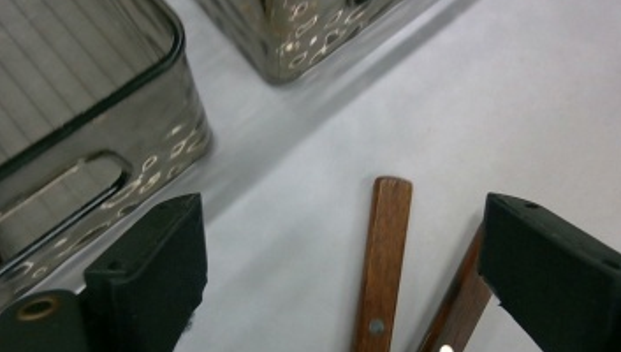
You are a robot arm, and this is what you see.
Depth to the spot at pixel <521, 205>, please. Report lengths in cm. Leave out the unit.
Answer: 8.7
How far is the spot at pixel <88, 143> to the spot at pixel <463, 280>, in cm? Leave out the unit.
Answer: 14.3
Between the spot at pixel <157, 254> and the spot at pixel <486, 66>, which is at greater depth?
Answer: spot at pixel <486, 66>
